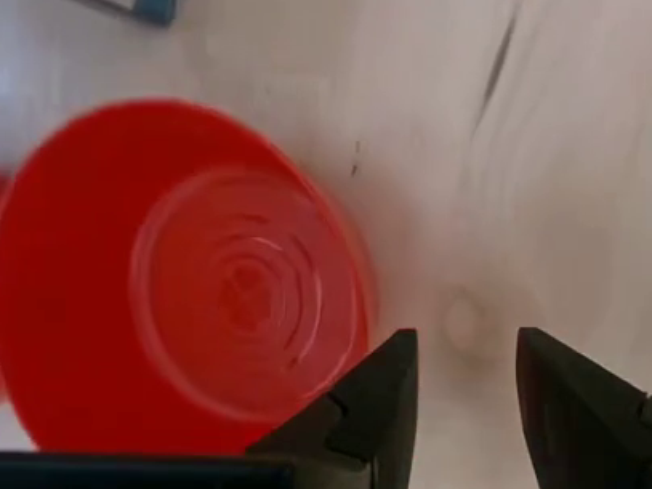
In camera coordinates, the spot at pixel (x=468, y=188) has a depth of 166 mm.
The distance from the camera to the spot at pixel (x=36, y=266) is 173 mm.
The 3D distance between the spot at pixel (x=468, y=188) and the spot at pixel (x=226, y=84) comes to 90 mm.
The actual distance between the spot at pixel (x=495, y=347) and the spot at pixel (x=309, y=266) is close to 71 mm.
Comparing the spot at pixel (x=646, y=170) and the spot at pixel (x=34, y=254), the smaller distance from the camera belongs to the spot at pixel (x=646, y=170).
The spot at pixel (x=226, y=84) is at a depth of 186 mm.
From the spot at pixel (x=646, y=170) to the spot at pixel (x=36, y=266) it is 191 mm.
